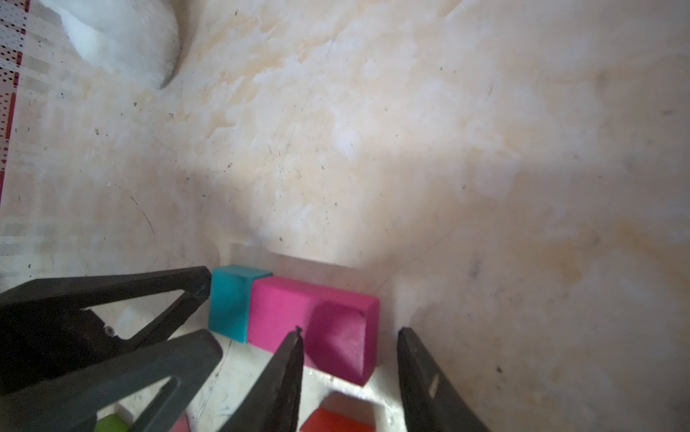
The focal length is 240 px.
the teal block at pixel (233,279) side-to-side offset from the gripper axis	Left: 2.3 in
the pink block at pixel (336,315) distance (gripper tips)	0.5 in
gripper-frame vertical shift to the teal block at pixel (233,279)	Up: 0.2 in
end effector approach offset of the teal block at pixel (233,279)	1.2 in
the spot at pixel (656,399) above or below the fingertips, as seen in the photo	Below
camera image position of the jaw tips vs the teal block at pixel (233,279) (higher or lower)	Lower
